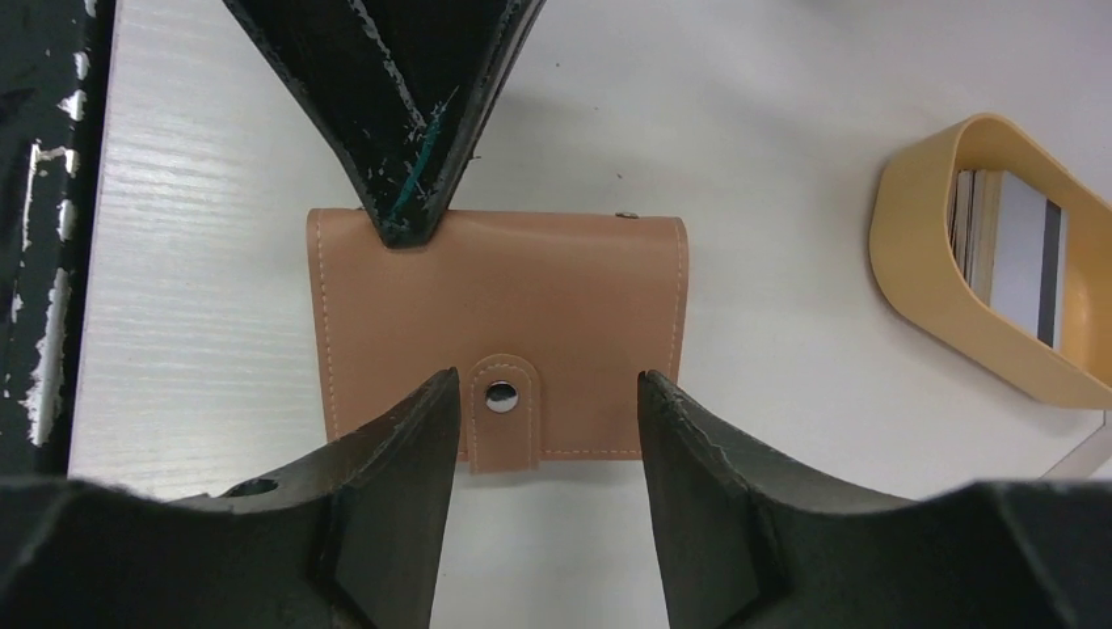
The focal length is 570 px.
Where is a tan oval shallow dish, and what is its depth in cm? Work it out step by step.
Position in the image: (1064, 379)
Endpoints: (990, 114), (990, 370)
Size in the image = 370 - 114 = 256 px
True size ≈ 12.7 cm
Depth = focal length · true size / size in the image = 570 · 12.7 / 256 = 28.3 cm
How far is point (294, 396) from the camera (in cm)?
17.5
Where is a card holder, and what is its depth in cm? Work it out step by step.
Position in the image: (534, 302)
Endpoints: (317, 341), (681, 341)
Size in the image = 681 - 317 = 364 px
True size ≈ 10.2 cm
Depth = focal length · true size / size in the image = 570 · 10.2 / 364 = 16.0 cm
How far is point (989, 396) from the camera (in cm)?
30.6
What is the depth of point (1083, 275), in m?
0.34
